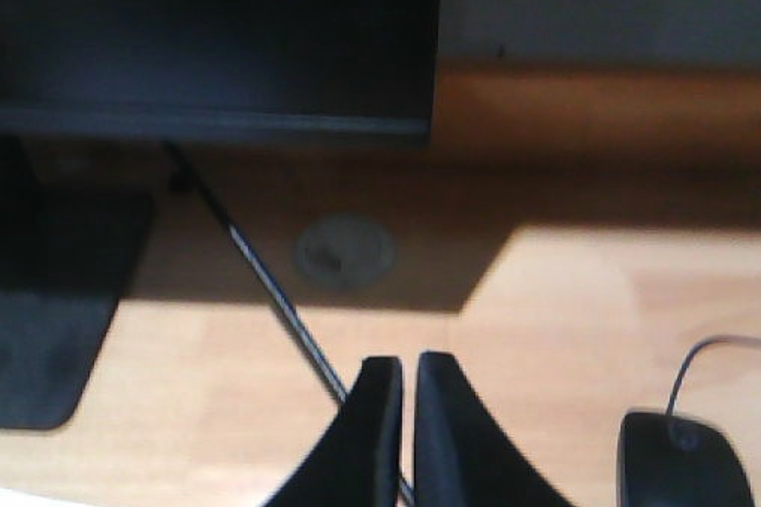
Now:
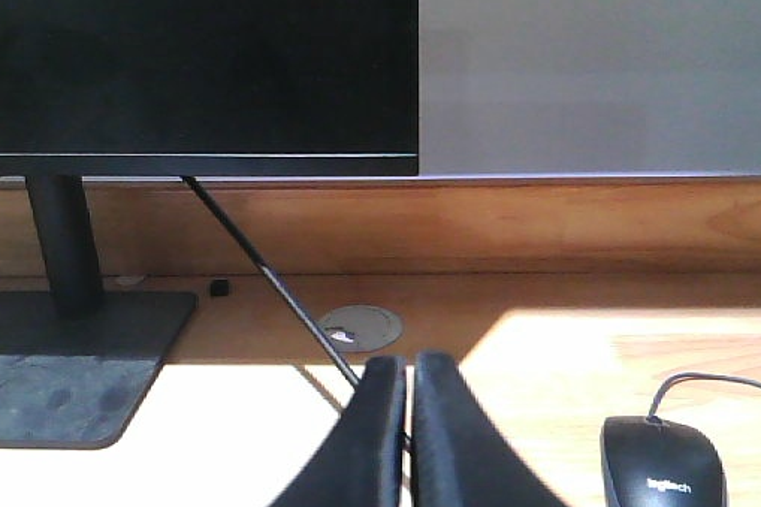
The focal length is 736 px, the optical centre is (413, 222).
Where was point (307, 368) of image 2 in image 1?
[287, 311]
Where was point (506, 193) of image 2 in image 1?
[526, 83]
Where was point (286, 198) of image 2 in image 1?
hidden
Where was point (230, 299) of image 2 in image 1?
[193, 198]
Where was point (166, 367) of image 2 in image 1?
[121, 305]
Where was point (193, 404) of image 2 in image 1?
[155, 368]
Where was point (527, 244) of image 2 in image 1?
[544, 139]
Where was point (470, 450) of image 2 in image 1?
on the gripper
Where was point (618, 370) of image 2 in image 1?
[638, 325]
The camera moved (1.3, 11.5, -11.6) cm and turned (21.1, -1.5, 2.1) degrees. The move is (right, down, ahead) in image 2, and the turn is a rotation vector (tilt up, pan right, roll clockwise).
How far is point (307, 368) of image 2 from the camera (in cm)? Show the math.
Match in image 1: (287, 311)
Lens distortion: small
Corrected for the turn = (287, 311) rotated by (-21.1, 1.5, -2.1) degrees = (302, 617)
Shift in y = 617 - 368 = 249 px
Pixels from centre = 617 - 222 = 395 px
Depth = (focal length × move down - pixels from centre × move ahead) / shift = (736 × 11.5 - 395 × (-11.6)) / 249 = (8464 - (-4582)) / 249 = 13046 / 249 = 52.4 cm
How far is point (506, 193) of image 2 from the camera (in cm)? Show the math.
Match in image 1: (526, 83)
Lens distortion: small
Corrected for the turn = (526, 83) rotated by (-21.1, 1.5, -2.1) degrees = (546, 353)
Shift in y = 353 - 193 = 160 px
Pixels from centre = 353 - 222 = 131 px
Depth = (focal length × move down - pixels from centre × move ahead) / shift = (736 × 11.5 - 131 × (-11.6)) / 160 = (8464 - (-1519.6)) / 160 = 9983.6 / 160 = 62.4 cm
